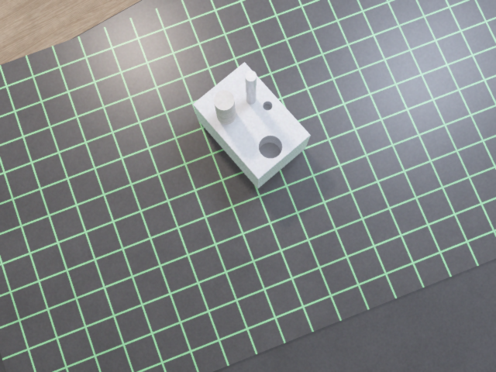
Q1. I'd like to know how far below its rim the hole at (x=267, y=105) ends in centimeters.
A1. 1.0

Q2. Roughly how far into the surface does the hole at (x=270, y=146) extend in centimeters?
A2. 3.0

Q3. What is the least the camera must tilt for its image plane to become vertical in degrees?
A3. 80

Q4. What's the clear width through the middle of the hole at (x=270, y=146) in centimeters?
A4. 2.4

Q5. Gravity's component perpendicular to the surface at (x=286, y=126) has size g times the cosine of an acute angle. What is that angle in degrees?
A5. 0

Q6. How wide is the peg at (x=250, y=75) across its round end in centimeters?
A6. 1.0

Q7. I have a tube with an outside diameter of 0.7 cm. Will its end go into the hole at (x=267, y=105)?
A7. Yes.

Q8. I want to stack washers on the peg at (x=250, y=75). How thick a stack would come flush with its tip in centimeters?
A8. 6.7

